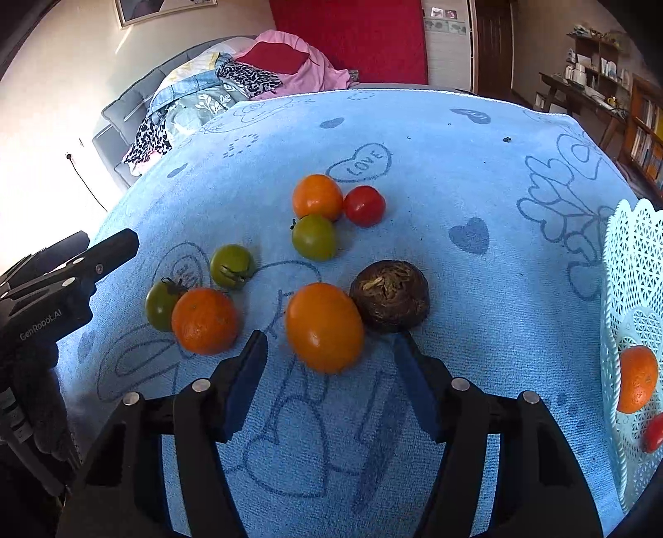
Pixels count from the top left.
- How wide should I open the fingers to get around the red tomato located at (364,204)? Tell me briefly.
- About 0.03 m, judging by the image.
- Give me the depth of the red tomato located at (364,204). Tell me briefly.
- Maybe 0.16 m.
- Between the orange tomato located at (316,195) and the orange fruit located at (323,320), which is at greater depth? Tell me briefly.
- The orange tomato, it's more distant.
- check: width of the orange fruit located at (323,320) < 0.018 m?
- no
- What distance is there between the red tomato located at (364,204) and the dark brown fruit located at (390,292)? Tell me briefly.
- Looks like 0.07 m.
